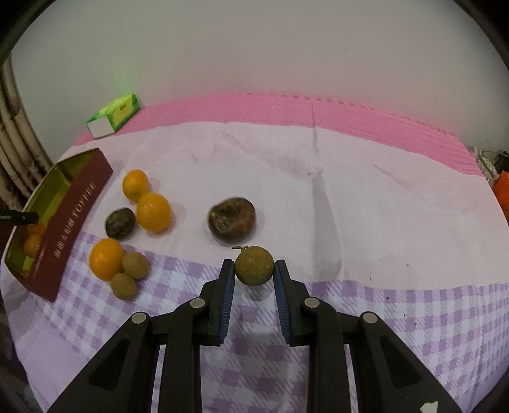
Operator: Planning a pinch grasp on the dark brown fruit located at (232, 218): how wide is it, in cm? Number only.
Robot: 4.0
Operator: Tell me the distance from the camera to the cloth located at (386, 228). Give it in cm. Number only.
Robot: 16.6
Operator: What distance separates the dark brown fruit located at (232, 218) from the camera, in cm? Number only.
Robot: 15.9
